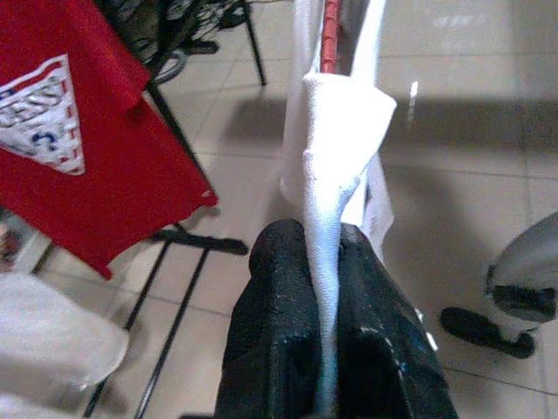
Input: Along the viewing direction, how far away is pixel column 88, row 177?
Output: 0.748 metres.
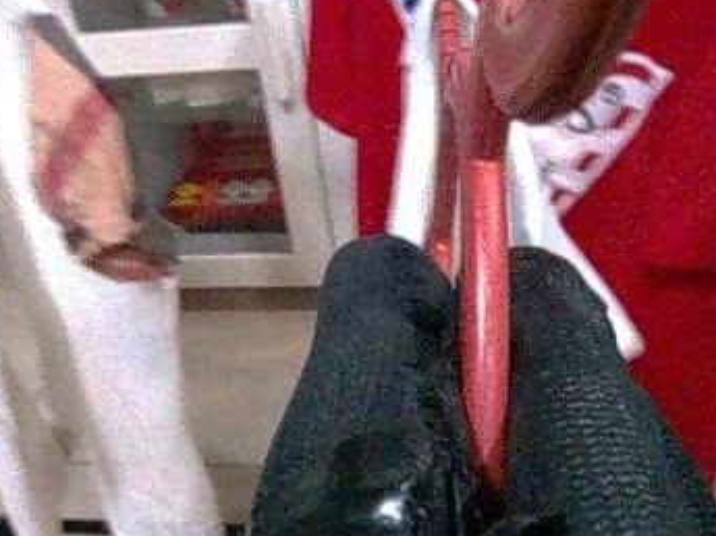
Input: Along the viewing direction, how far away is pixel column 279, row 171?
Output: 1.251 metres.
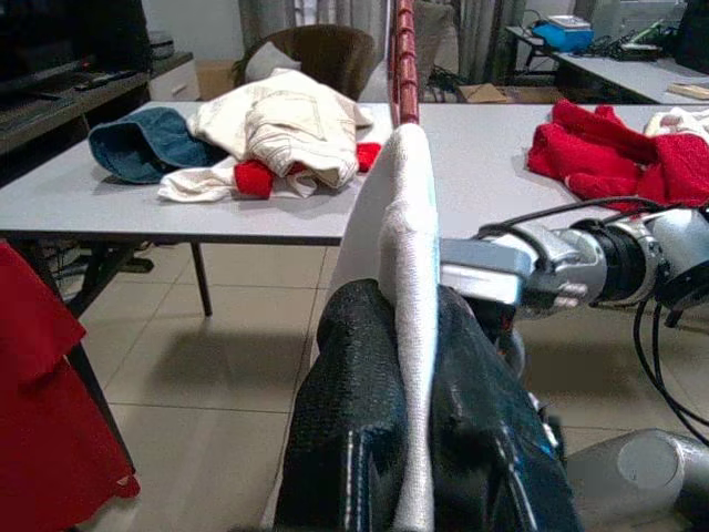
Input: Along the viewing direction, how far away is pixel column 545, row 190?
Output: 0.781 metres.
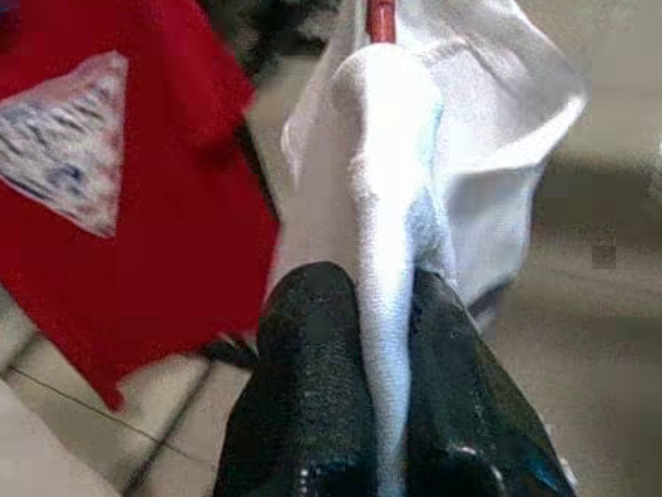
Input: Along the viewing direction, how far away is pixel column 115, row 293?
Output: 0.853 metres.
